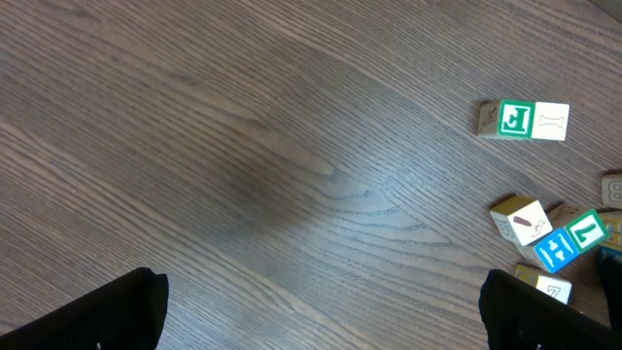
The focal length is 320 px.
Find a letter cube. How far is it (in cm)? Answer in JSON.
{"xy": [512, 120], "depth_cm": 26.3}
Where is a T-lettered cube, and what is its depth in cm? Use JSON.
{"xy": [519, 215], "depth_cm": 27.0}
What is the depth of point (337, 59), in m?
0.289
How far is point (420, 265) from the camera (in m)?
0.302
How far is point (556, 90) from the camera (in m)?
0.295
